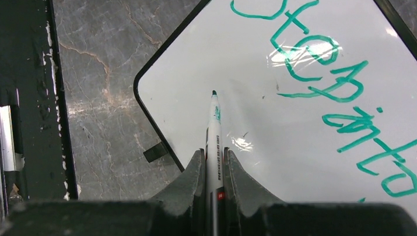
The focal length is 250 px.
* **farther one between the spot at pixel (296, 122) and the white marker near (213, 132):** the spot at pixel (296, 122)
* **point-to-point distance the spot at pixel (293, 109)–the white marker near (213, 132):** 7.0 cm
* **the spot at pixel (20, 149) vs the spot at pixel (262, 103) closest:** the spot at pixel (262, 103)
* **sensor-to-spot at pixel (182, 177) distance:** 10.2 cm
